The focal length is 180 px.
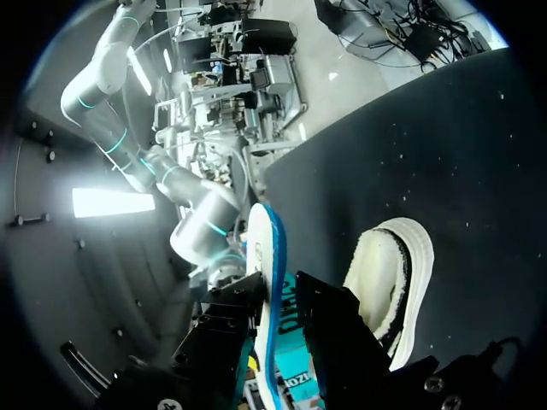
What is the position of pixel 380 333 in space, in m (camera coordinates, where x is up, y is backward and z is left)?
(-0.104, -0.108, -0.086)

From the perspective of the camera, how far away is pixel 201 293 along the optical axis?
5.272 feet

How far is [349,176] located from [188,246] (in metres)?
0.32

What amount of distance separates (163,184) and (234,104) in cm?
340.5

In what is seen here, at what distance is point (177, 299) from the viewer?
368.9 cm

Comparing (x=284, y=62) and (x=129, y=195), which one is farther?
(x=129, y=195)

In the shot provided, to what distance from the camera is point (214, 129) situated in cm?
329.0

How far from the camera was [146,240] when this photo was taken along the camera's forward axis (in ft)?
10.38

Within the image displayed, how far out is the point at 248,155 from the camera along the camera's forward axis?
3.934 ft

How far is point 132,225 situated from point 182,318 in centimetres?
241.1

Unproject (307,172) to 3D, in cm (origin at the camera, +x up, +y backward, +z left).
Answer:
(7.4, -34.9, -5.6)

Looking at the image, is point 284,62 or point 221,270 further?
point 284,62

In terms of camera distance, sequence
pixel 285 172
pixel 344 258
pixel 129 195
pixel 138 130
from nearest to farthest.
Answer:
pixel 344 258, pixel 285 172, pixel 129 195, pixel 138 130

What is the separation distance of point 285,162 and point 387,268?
1.174 ft

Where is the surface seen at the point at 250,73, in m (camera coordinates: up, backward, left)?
(1.391, -1.425, 0.282)

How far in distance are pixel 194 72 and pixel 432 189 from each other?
2.42 m

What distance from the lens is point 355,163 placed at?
213 millimetres

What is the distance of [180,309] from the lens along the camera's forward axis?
346.9 cm

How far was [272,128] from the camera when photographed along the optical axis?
246.9 cm

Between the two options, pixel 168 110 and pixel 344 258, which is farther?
pixel 168 110

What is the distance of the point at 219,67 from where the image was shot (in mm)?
1596

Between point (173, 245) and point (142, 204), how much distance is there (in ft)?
9.07

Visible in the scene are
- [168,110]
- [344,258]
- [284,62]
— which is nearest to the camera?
[344,258]
